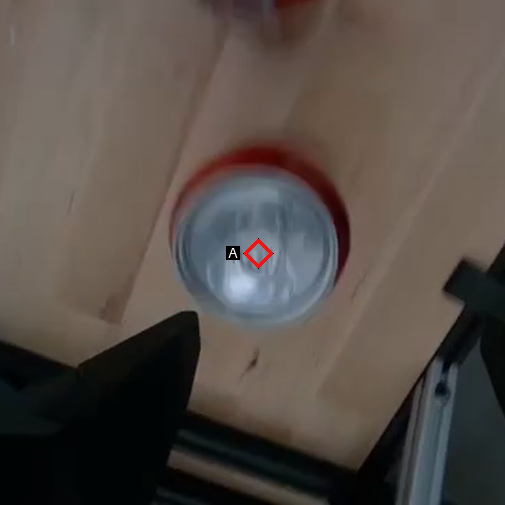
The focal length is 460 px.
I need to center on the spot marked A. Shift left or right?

left

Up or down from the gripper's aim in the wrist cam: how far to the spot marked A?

up: 0.6 centimetres

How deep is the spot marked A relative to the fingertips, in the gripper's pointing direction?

around 4.3 centimetres

